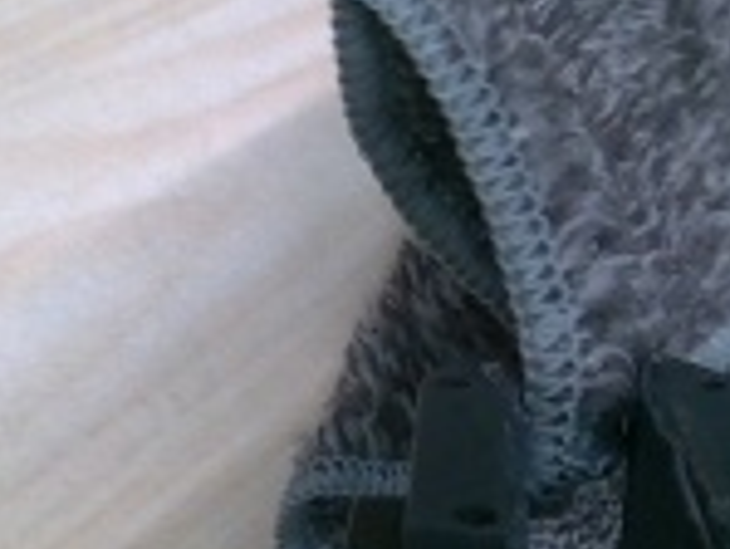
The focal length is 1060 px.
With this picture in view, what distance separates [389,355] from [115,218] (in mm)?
46

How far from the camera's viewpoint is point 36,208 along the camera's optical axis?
160 mm

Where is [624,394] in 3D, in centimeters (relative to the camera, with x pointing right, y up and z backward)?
(2.7, -1.3, -10.8)

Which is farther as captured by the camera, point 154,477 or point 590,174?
point 154,477

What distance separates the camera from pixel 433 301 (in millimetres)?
150

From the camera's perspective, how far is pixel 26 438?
0.477 feet

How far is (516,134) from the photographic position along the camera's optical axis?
10.1cm

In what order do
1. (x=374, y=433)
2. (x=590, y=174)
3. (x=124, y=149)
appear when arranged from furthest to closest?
(x=124, y=149) → (x=374, y=433) → (x=590, y=174)

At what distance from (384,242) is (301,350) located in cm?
2.2

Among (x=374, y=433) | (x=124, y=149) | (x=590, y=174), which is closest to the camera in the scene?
(x=590, y=174)

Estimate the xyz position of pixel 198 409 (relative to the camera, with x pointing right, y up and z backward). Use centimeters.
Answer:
(-2.3, -1.9, -14.9)

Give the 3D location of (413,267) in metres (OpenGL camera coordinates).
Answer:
(0.008, 0.001, -0.157)

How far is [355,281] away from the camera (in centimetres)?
16.0

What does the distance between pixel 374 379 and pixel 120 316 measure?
38 millimetres

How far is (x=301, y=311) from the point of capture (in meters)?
0.157

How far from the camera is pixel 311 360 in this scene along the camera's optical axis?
15.3 cm

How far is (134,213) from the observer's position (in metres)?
0.161

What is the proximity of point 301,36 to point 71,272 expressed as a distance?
0.054 m

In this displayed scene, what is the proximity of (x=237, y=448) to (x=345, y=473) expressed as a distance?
23 millimetres

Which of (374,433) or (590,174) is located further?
(374,433)

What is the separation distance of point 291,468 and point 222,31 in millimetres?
73

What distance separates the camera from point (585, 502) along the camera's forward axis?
0.140m
